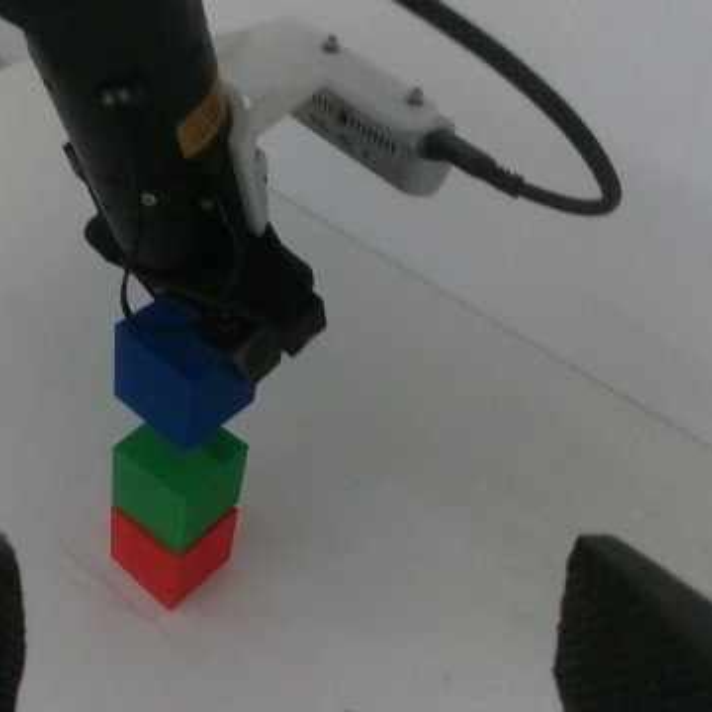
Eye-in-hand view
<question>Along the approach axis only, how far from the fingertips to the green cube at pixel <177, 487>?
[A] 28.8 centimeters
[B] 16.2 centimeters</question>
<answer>A</answer>
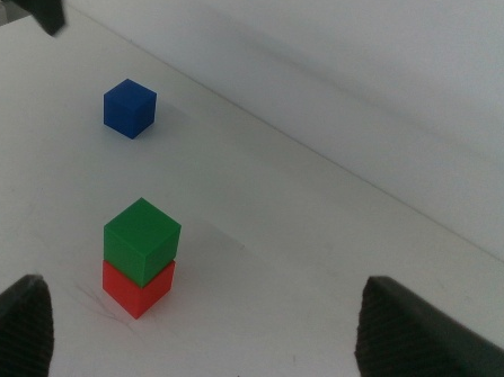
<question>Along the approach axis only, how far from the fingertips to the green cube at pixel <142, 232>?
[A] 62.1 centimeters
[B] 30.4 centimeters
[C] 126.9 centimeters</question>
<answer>B</answer>
